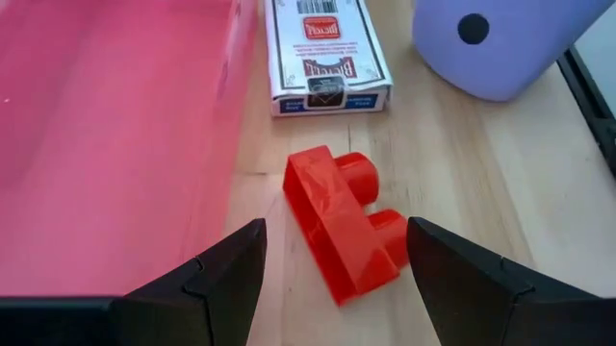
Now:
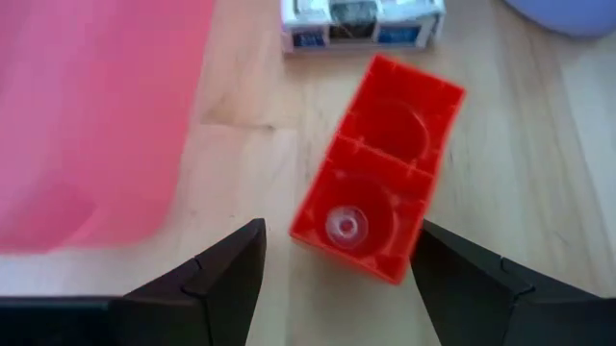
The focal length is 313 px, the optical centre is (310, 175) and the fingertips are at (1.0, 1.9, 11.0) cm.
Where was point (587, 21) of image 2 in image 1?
[497, 91]
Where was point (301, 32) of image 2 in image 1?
[287, 99]
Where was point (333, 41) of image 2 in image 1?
[311, 108]
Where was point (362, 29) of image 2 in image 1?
[333, 97]
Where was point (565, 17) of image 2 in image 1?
[482, 88]
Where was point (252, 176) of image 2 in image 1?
[249, 213]
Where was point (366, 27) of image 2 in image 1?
[336, 96]
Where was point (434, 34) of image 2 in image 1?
[388, 100]
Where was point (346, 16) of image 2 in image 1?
[321, 89]
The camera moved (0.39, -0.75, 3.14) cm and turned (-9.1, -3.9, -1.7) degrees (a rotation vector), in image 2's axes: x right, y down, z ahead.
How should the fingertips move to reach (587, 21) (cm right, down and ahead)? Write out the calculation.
In image 1: (497, 91)
Lens distortion: small
Corrected for the turn = (497, 91) rotated by (9.1, 3.9, 1.7) degrees = (543, 36)
Disparity in x = 543 − 587 = -44 px
Pixels from centre = 543 − 310 = 233 px
Depth = (focal length × move right − pixels from centre × move ahead) / disparity = (313 × 0.39 − 233 × 3.14) / (-44) = (122.07 − 731.62) / (-44) = -609.55 / (-44) = 13.9 cm
Right of the camera = (x − centre x) × depth / focal length = (587 − 310) × 13.9 / 313 = 12.3 cm
Down from the camera = (y − centre y) × depth / focal length = (21 − 175) × 13.9 / 313 = -6.8 cm
From the fingertips = (right, down, depth) − fingertips = (12.3, -6.8, 13.9) − (1.0, 1.9, 11.0) = (11.3, -8.7, 2.9) cm
If I closed now, would that point be between the fingertips? no
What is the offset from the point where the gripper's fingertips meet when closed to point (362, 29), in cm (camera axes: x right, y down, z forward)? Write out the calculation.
In image 1: (333, 97)
Lens distortion: small, but the point shifts too little to triangulate reliably
Estimated depth ≈ 13.0 cm
Right of the camera = (x − centre x) × depth / focal length = (362 − 310) × 13.0 / 313 = 2.2 cm
Down from the camera = (y − centre y) × depth / focal length = (29 − 175) × 13.0 / 313 = -6.1 cm
From the fingertips = (right, down, depth) − fingertips = (2.2, -6.1, 13.0) − (1.0, 1.9, 11.0) = (1.2, -8.0, 2.0) cm
If I closed now, would that point be between the fingertips? no
